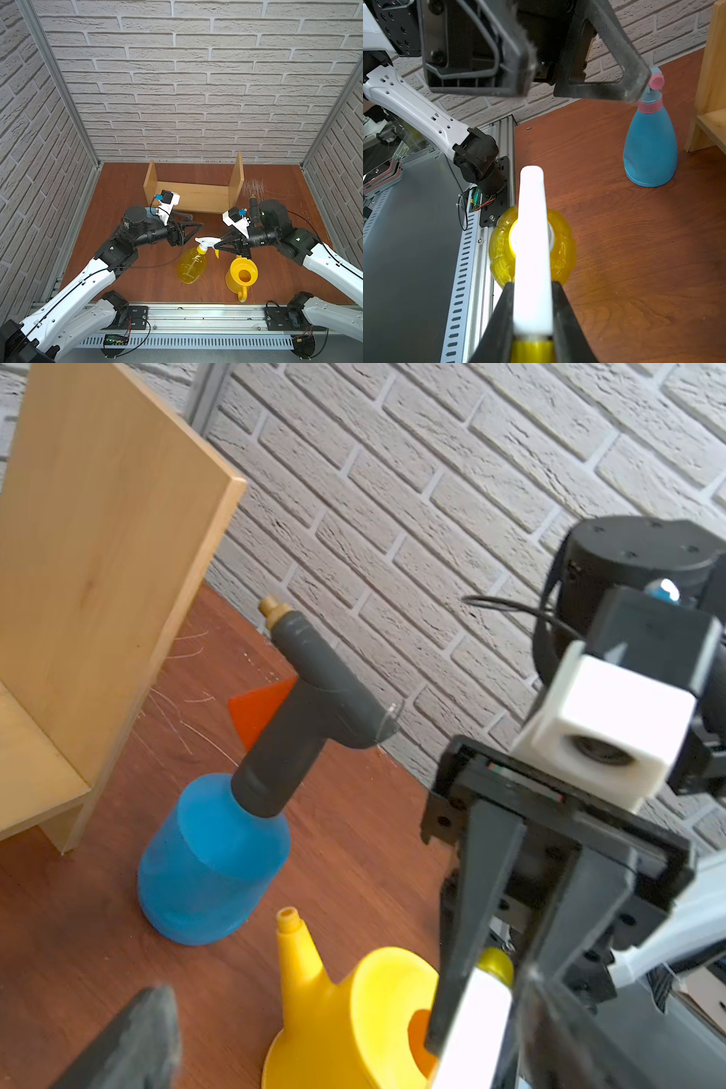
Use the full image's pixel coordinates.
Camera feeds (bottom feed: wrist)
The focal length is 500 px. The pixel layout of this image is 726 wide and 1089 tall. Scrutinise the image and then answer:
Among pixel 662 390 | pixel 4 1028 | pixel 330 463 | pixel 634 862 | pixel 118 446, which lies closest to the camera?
pixel 634 862

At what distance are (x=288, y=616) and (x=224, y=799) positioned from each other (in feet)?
0.425

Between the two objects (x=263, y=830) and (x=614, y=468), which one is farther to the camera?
(x=614, y=468)

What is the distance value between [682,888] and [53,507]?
36.9cm

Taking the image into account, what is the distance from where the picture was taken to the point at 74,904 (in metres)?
0.366

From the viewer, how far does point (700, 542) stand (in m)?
0.228

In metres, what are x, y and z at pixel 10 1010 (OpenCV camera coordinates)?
(-0.215, 0.162, 0.306)

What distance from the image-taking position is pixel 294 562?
784 mm

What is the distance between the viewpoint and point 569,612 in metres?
0.236

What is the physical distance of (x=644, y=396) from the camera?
55.8cm

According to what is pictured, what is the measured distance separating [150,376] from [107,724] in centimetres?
55.6

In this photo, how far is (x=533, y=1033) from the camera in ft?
0.303

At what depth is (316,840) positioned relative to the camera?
54.9 centimetres

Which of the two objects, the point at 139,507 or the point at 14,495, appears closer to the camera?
the point at 139,507

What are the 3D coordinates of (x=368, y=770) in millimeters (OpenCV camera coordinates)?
(7, 57, 696)

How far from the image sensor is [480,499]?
65.5 centimetres

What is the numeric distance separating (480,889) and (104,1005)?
11.40 inches
